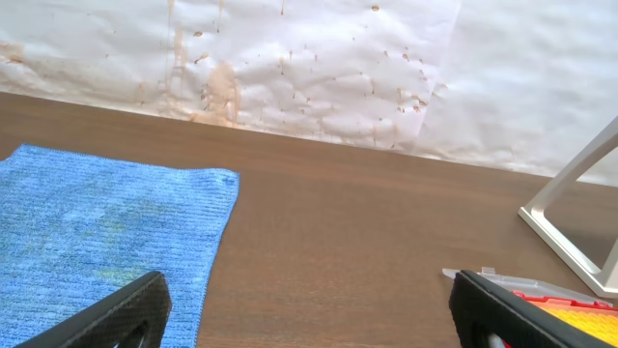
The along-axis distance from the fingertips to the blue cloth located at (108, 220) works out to 8 inches.
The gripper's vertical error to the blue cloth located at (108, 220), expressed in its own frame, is 5 inches down.
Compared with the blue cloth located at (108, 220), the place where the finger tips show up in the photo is lower.
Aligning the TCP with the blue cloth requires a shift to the left.
